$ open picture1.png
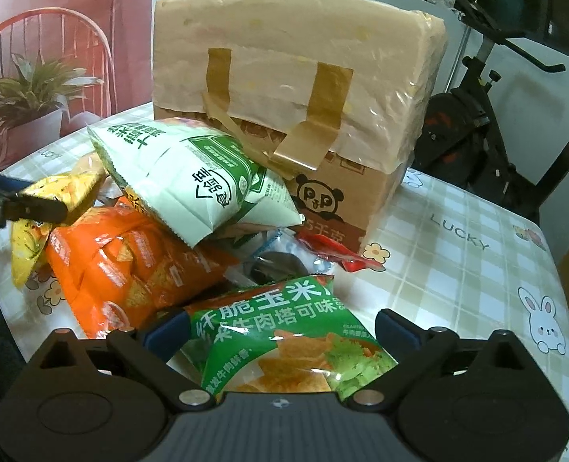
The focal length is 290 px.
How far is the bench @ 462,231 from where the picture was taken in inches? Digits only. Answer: 13.3
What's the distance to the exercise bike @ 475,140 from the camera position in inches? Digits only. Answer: 40.5
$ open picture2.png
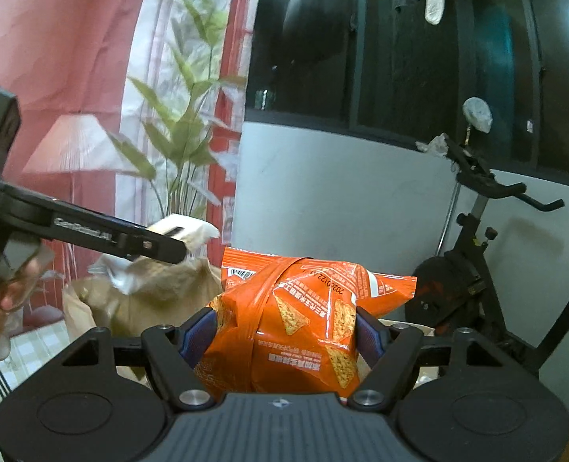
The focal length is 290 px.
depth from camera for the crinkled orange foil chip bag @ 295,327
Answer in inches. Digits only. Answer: 4.4
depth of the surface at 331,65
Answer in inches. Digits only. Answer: 50.8
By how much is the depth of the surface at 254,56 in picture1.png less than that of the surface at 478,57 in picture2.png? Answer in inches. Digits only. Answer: 42.7
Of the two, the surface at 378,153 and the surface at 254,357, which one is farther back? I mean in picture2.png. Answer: surface at 378,153
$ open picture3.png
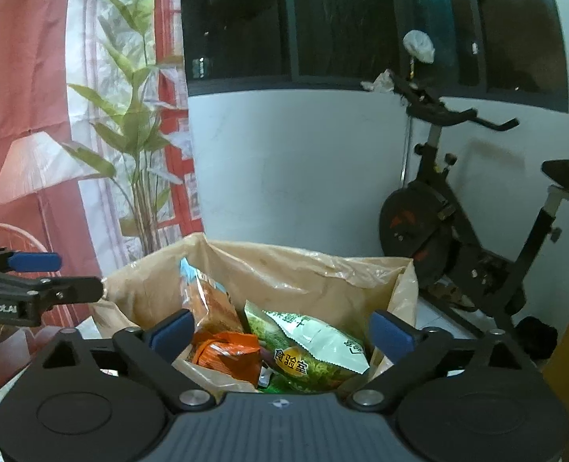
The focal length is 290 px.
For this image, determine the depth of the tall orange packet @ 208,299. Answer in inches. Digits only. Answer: 13.6
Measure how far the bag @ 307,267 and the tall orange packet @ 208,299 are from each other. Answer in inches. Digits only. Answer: 5.0
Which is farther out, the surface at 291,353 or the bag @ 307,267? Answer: bag @ 307,267
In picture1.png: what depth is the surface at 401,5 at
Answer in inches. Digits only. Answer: 40.7
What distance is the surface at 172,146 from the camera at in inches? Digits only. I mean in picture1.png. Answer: 6.8
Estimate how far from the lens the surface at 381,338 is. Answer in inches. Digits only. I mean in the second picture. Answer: 3.7
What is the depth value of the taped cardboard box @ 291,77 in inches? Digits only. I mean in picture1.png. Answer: 8.2
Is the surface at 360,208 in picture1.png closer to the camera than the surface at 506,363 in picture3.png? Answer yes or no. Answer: no
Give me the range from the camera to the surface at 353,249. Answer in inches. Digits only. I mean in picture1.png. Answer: 10.4
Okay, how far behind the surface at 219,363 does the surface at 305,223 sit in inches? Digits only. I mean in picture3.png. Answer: 44.9
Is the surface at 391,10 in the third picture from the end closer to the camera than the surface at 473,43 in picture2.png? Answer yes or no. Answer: yes
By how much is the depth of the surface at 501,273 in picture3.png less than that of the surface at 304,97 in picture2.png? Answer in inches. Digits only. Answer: 17.2
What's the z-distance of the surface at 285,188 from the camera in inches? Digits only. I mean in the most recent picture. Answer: 51.7
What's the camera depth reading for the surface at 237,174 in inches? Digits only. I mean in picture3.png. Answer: 47.2
